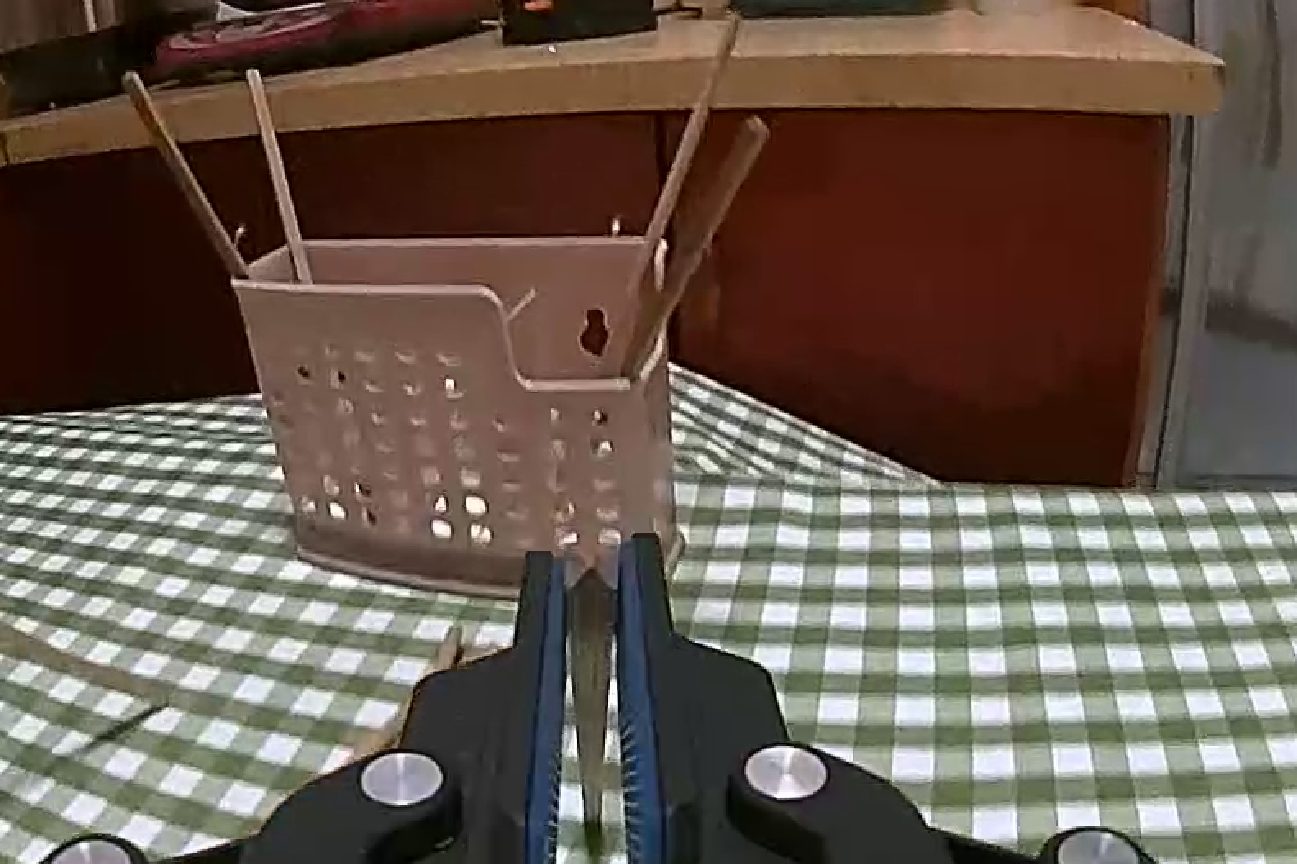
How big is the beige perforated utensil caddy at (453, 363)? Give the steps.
Actual size ≈ 15.5 cm
Opposite edges: (452, 239), (457, 585)
Apparent size = √((457 - 452)² + (585 - 239)²) = 346 px
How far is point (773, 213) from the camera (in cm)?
72.4
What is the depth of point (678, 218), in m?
0.752
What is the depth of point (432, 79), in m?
0.758
